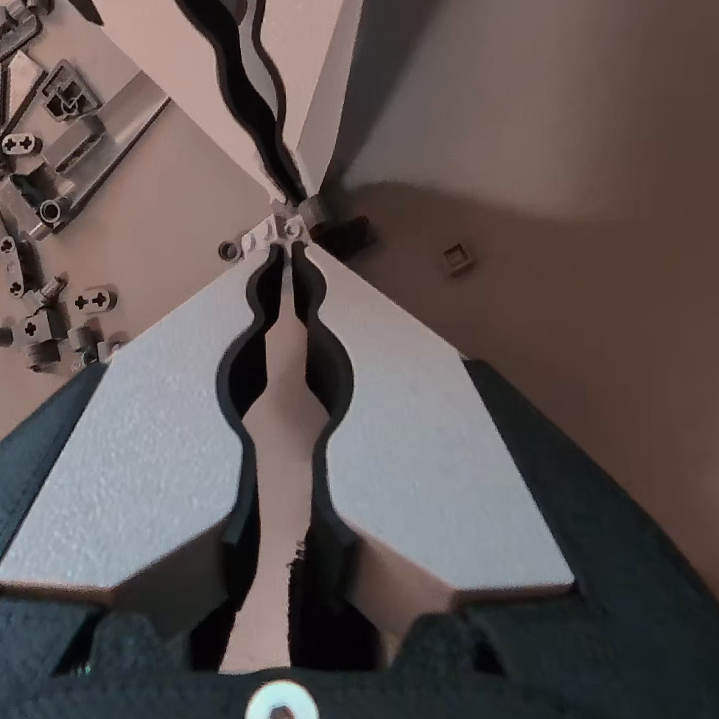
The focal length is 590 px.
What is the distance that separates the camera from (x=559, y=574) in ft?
0.230

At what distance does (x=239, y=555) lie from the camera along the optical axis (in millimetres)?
73

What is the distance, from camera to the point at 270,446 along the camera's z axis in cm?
17.9

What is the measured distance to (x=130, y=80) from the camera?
0.615ft

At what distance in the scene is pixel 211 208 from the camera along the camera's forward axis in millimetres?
183

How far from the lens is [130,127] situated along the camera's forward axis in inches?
7.39

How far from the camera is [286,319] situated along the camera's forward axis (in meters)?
0.178

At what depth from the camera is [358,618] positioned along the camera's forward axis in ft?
0.567

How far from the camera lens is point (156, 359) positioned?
9.2cm

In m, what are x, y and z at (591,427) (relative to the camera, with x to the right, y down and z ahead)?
(0.056, 0.016, 0.160)
